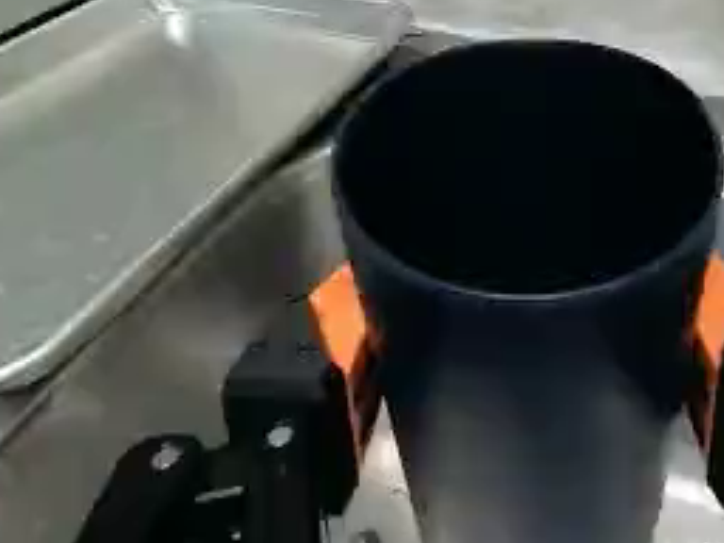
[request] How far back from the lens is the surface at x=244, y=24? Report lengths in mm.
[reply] 506 mm
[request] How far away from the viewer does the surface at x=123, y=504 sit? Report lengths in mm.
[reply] 133 mm
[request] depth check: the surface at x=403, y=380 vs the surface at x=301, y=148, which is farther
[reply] the surface at x=301, y=148
